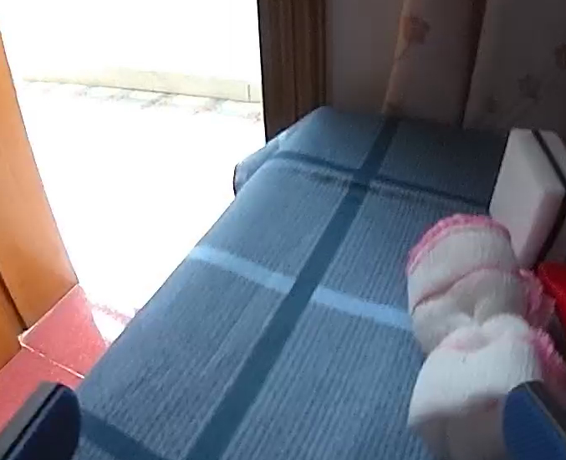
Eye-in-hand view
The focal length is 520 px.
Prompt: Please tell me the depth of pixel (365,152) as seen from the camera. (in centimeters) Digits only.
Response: 31.4

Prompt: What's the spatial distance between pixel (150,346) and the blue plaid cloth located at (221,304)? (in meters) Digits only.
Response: 0.036

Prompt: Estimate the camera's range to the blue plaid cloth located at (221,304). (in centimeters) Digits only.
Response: 21.5

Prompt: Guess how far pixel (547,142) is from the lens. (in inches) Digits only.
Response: 8.5

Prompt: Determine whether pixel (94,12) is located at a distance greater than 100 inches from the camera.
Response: No

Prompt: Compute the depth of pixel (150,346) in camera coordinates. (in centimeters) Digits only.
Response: 19.7

